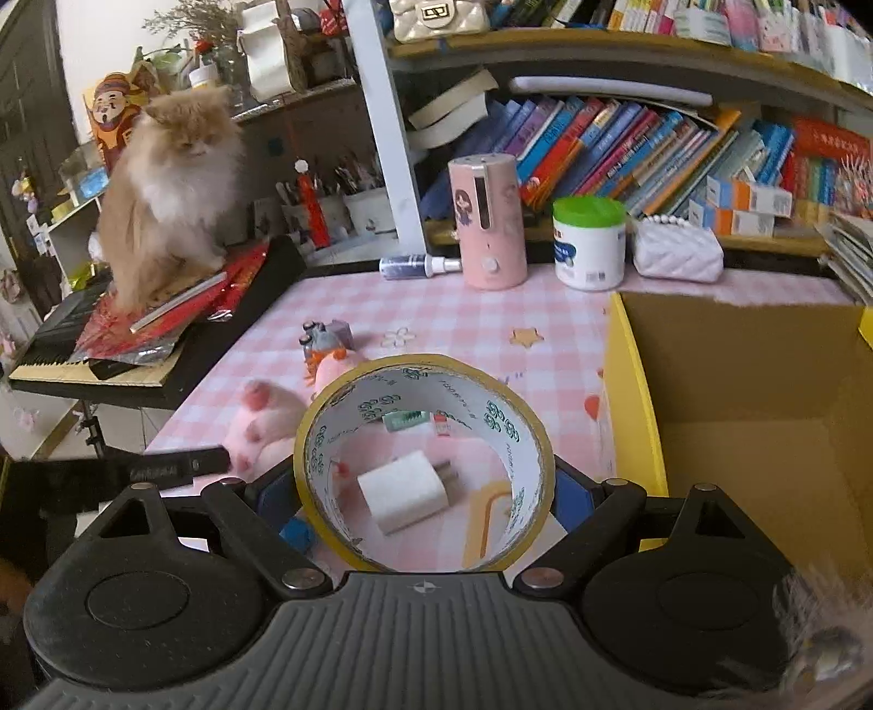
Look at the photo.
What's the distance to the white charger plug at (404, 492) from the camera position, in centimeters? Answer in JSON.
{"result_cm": 26.2}
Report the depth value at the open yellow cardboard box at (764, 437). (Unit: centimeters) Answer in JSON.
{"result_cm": 24.2}
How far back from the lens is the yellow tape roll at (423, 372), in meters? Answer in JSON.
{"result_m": 0.135}
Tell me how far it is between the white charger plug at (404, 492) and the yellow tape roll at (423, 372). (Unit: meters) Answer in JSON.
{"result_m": 0.152}
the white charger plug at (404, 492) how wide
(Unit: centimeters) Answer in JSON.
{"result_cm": 4.6}
